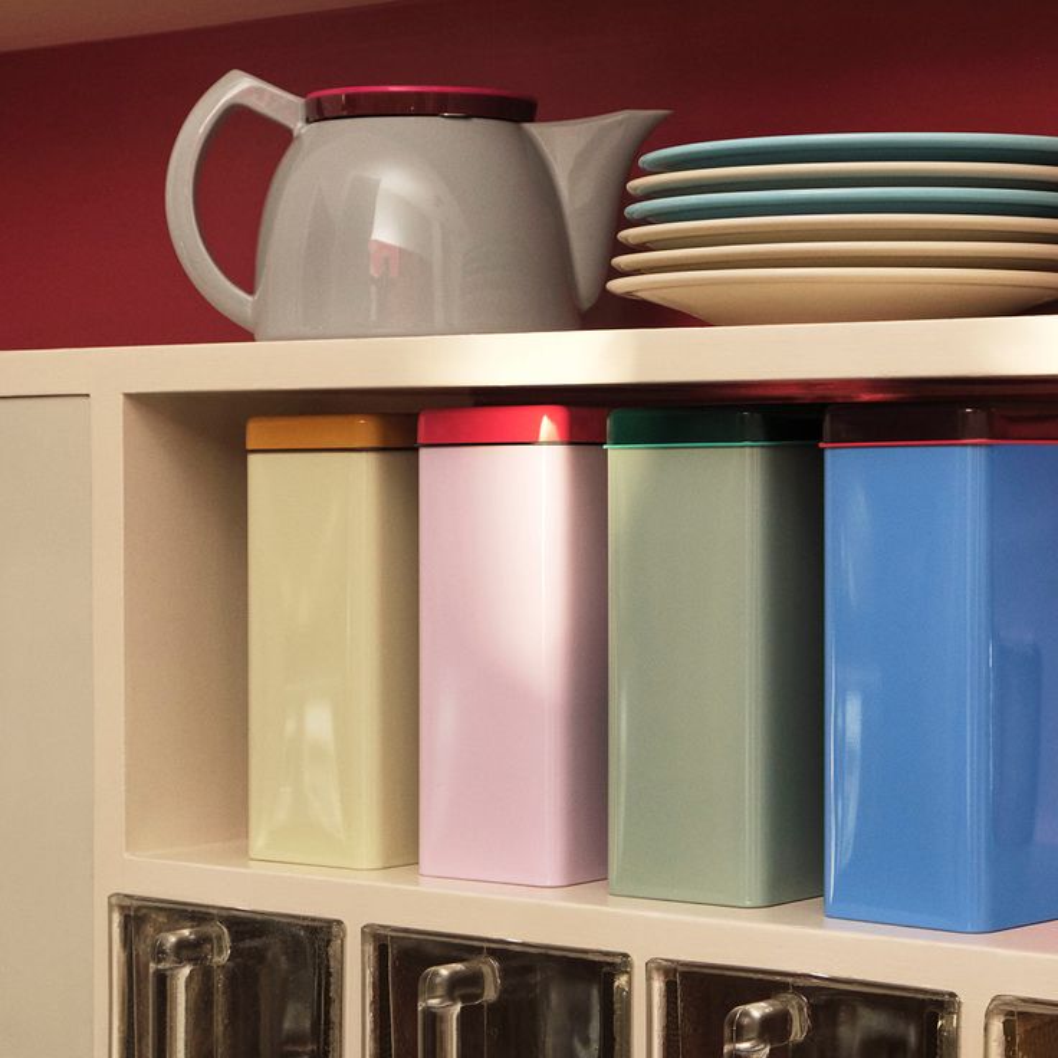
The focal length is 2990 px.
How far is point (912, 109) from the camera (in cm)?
142.3
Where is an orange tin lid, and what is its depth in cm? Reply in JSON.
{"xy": [331, 433], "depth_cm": 136.3}
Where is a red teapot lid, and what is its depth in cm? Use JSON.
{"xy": [417, 102], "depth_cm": 135.5}
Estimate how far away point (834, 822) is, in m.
1.234
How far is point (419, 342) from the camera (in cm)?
131.0
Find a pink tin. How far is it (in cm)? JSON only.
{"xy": [513, 643], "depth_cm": 130.5}
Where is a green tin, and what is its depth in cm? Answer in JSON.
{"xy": [716, 654], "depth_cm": 125.8}
